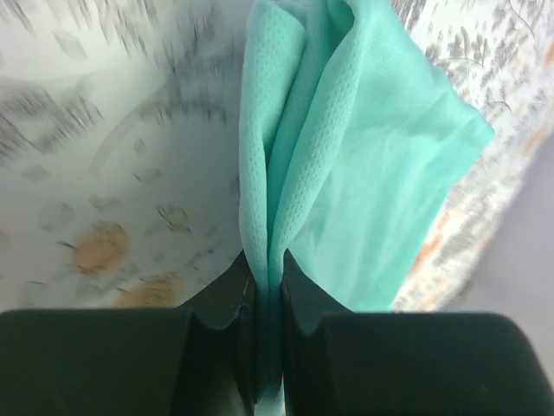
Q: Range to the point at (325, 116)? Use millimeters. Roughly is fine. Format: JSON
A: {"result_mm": 107}
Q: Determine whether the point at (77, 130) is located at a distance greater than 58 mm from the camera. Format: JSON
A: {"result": true}
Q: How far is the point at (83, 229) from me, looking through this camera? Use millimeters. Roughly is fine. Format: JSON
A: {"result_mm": 111}
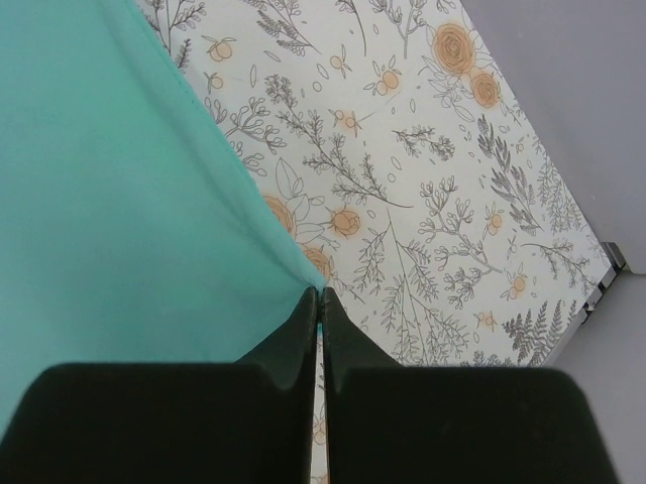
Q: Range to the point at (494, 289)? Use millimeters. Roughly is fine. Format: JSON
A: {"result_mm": 316}
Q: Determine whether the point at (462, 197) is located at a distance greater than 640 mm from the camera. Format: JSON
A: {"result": false}
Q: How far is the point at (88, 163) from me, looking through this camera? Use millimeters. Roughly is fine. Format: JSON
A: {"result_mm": 203}
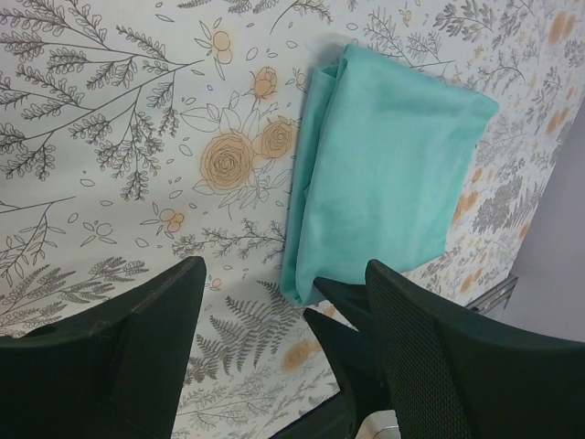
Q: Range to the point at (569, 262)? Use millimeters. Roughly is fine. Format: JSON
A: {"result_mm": 749}
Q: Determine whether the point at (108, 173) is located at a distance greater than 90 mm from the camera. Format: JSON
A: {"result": true}
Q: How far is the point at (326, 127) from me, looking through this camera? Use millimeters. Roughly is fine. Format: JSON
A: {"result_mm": 255}
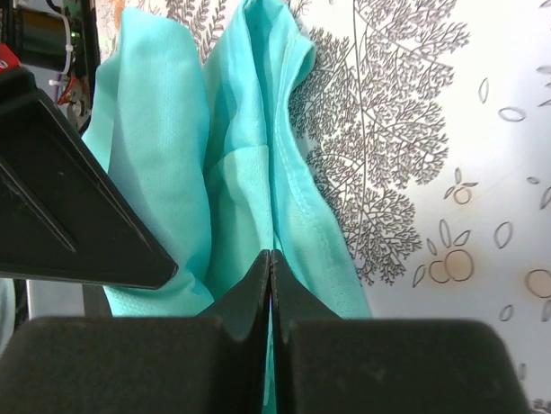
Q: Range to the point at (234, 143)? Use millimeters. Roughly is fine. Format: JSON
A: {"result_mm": 181}
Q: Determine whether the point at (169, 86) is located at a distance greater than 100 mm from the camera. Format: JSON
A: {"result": true}
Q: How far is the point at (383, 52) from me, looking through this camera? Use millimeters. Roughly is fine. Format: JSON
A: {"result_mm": 143}
